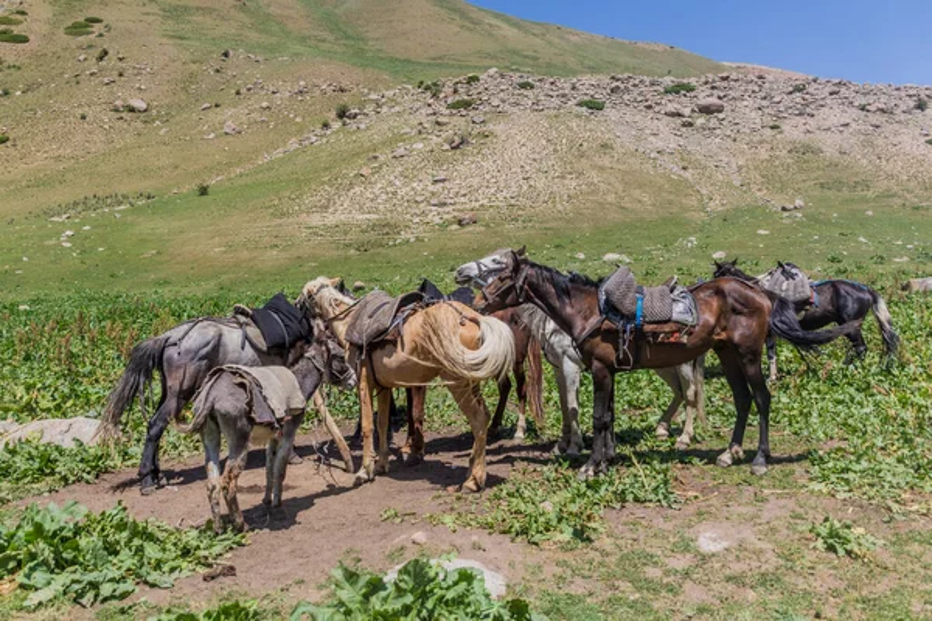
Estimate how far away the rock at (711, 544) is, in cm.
649.6
